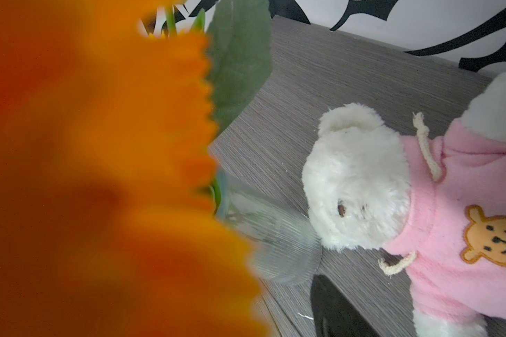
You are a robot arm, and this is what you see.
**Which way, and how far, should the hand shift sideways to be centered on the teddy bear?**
16.1 centimeters right

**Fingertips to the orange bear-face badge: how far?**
around 18.1 centimeters

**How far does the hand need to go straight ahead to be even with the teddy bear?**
around 7.0 centimeters

